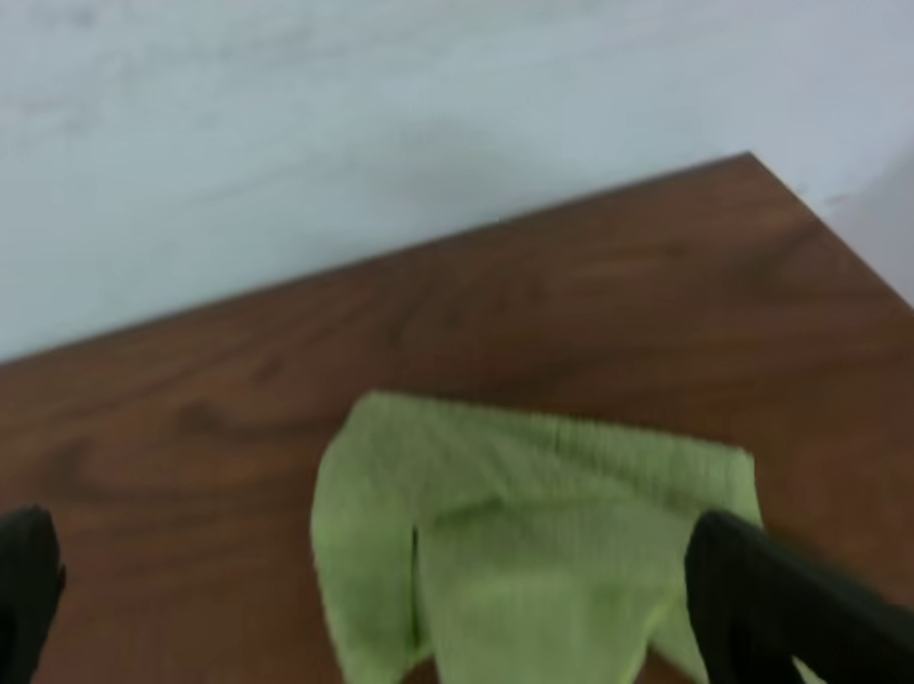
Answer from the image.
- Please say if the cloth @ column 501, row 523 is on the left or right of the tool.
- That's right.
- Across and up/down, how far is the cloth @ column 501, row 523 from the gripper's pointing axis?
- You'd move 2.1 in right and 4.1 in down.
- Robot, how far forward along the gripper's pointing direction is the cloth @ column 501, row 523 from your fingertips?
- Around 4.9 in forward.
